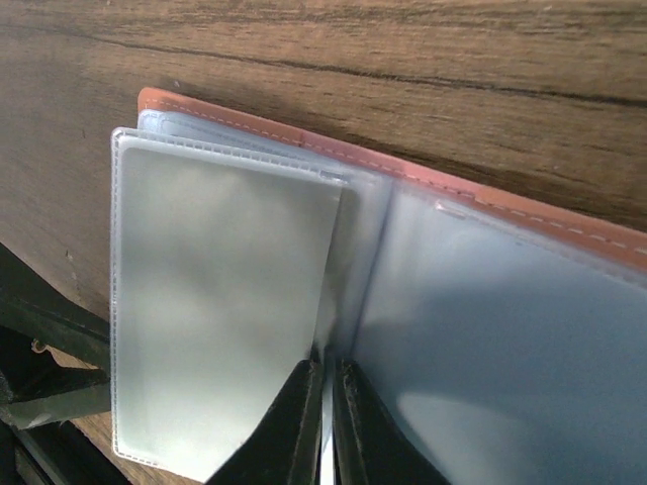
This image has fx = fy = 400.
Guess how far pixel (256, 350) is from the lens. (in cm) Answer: 9.9 cm
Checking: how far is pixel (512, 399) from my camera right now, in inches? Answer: 2.9 in
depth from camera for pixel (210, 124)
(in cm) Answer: 9.9 cm
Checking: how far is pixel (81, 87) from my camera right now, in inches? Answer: 5.8 in
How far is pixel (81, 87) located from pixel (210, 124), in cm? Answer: 8.4 cm
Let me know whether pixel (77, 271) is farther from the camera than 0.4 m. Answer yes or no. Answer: No
